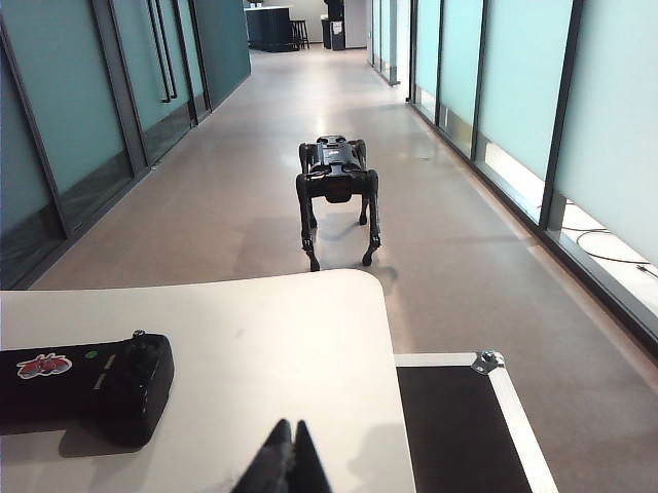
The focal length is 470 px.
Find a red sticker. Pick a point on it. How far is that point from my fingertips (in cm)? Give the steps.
Where the fingertips would meet: at (291, 426), depth ≈ 9.6 cm
Red sticker: at (44, 365), depth ≈ 42.2 cm
Ahead = object depth - fingertip depth = 42.2 - 9.6 = 32.6 cm
Right of the fingertips ≈ -25.2 cm
Down from the fingertips ≈ 7.1 cm
Distance = √(ahead² + right² + down²) = √(32.6² + (-25.2)² + 7.1²) = 41.8 cm
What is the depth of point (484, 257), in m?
2.011
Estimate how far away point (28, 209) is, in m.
2.014
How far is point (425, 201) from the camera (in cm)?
260.9
